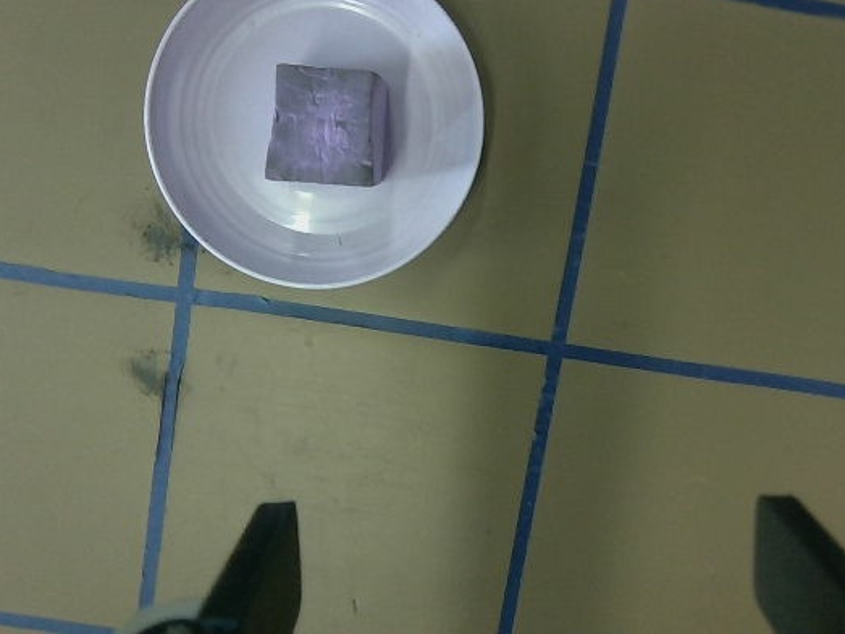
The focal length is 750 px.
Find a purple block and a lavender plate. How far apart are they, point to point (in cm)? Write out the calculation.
Purple block: at (327, 125), depth: about 40.4 cm
Lavender plate: at (411, 206), depth: about 46.6 cm
Difference in the image plane: about 5.8 cm
Depth difference = 46.6 - 40.4 = 6.2 cm
Distance = sqrt(difference in the image plane^2 + depth difference^2) = sqrt(5.8^2 + 6.2^2) = 8.5 cm
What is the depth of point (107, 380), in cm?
48.4
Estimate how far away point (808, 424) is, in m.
0.50
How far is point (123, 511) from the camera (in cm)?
49.4
